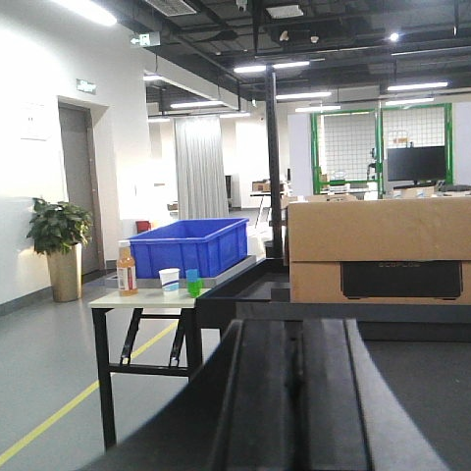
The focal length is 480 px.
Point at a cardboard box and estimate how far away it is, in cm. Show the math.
Pixel: (414, 250)
Endpoints: (402, 199), (405, 302)
Span in pixels = sqrt((405 - 402)^2 + (302 - 199)^2) = 103 px
Actual span ≈ 21.8 cm
Depth = focal length * actual span / span in pixels = 480 * 21.8 / 103 = 101.6 cm
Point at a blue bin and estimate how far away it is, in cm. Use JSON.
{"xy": [211, 245], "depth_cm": 177.7}
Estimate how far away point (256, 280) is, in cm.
202.5
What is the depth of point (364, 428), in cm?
7.6
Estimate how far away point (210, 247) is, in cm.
176.6
